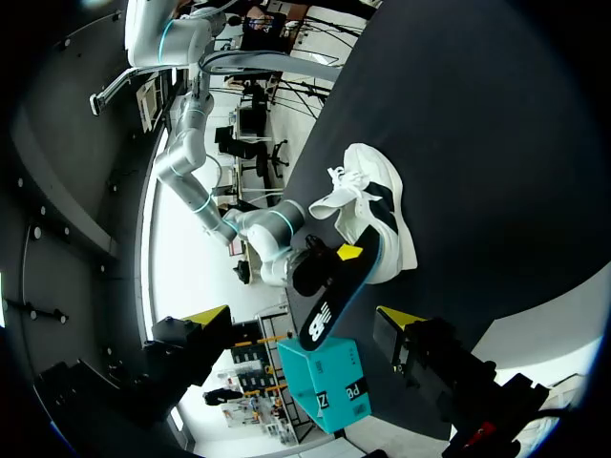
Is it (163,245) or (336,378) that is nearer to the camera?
(336,378)

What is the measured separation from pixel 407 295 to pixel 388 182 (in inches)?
8.67

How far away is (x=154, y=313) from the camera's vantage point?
2454 millimetres

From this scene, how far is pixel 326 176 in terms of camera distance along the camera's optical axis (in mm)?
593

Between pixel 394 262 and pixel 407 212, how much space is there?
10.3 centimetres

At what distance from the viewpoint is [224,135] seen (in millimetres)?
4200

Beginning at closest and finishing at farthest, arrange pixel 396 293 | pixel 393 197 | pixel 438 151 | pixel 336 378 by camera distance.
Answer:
pixel 438 151, pixel 393 197, pixel 396 293, pixel 336 378

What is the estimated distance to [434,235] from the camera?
28.5 cm

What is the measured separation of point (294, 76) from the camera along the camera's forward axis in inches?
98.35

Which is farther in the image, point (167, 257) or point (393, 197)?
point (167, 257)

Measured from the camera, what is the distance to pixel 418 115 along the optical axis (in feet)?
0.892

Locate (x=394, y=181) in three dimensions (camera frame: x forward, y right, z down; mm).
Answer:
(337, 168, -96)

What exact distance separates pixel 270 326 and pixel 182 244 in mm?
2060

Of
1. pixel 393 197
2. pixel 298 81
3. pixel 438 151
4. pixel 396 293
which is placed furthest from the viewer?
pixel 298 81

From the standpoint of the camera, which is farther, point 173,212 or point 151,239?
point 173,212

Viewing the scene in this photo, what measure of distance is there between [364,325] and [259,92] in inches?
184.63

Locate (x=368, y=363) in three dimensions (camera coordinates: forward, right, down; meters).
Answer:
(0.456, 0.182, 0.359)

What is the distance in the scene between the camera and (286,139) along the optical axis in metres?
3.119

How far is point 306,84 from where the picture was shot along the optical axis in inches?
51.27

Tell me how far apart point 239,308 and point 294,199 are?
2706mm

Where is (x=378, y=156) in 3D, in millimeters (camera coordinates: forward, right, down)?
(352, 145, -149)

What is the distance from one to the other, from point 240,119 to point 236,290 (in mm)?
4001

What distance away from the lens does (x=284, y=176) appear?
3360 millimetres
